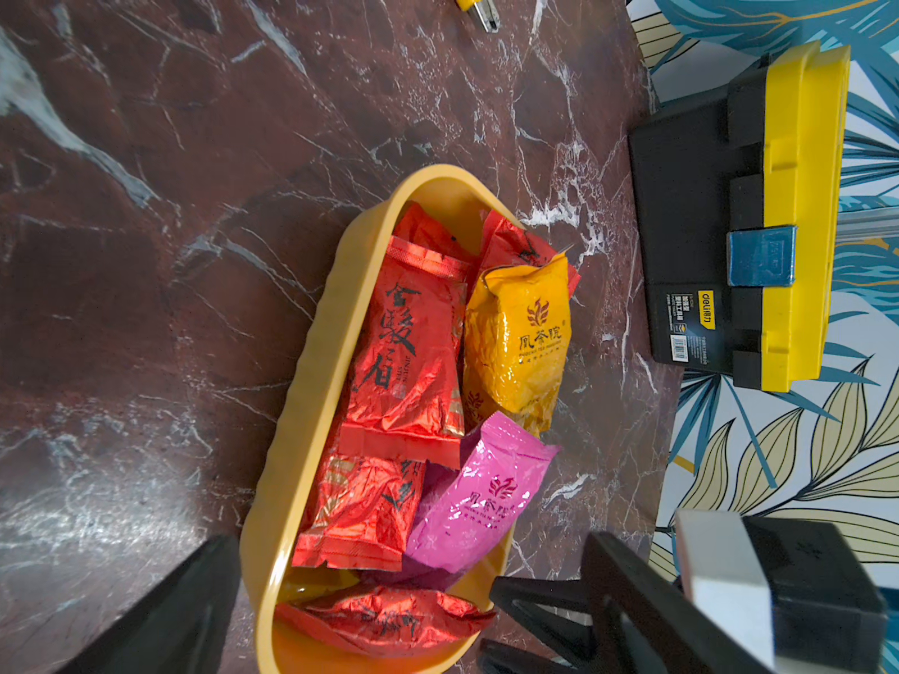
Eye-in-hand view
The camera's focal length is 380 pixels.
Is the pink sachet seen at <472, 504> right or left of the gripper's fingertips from this viewpoint?
Answer: right
Compared to the pink sachet seen at <472, 504>, is the shallow mustard-yellow plastic tray seen at <450, 192> down or up on screen?
Answer: up
Please say which is farther from the gripper's fingertips: the red sachet seen at <405, 405> or the orange-yellow tea bag seen at <517, 335>.
Answer: the orange-yellow tea bag
State whether the fingertips appear to the right or left of the shallow mustard-yellow plastic tray seen at <450, 192> in the image.
Answer: left
